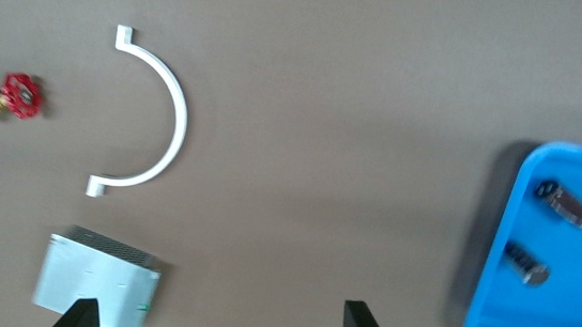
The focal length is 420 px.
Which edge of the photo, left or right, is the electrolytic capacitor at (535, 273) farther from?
left
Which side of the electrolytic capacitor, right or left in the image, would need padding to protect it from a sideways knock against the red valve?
left
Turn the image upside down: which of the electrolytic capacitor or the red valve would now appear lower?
the red valve
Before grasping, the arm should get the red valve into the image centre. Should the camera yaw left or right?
left
